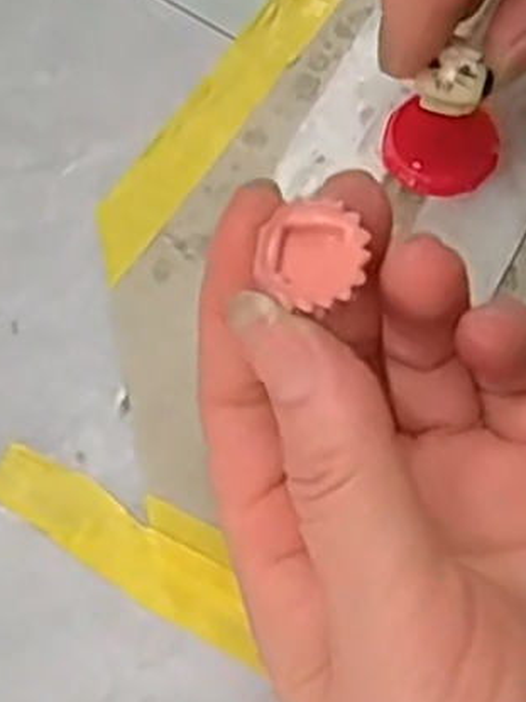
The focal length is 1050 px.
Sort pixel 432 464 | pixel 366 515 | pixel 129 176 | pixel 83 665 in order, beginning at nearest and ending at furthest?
pixel 366 515, pixel 432 464, pixel 83 665, pixel 129 176

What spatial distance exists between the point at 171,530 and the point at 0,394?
0.05 m

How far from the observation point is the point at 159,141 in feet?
0.83

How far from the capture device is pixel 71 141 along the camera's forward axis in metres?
0.26

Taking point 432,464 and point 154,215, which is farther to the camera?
point 154,215

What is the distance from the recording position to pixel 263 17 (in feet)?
0.86

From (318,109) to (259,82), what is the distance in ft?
0.06

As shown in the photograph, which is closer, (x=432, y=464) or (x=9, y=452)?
(x=432, y=464)

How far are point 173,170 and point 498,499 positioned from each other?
0.11 metres

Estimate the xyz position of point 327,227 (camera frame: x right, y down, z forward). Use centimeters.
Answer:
(1.1, -2.1, 17.8)

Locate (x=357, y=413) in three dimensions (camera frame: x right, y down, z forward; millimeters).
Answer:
(16, 10, 173)

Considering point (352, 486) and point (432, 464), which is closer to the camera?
point (352, 486)

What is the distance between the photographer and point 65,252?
25.2cm

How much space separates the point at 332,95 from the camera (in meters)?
0.26

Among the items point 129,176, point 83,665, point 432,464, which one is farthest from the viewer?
point 129,176

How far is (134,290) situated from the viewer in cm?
24.4

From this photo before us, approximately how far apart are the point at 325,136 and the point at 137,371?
2.86 inches

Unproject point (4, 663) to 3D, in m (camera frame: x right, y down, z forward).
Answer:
(-0.054, 0.065, 0.229)

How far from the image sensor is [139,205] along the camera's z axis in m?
0.25

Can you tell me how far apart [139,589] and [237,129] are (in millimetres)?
110

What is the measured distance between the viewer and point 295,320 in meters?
0.17

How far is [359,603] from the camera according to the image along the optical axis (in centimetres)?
16.7

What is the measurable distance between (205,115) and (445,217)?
6.4 centimetres
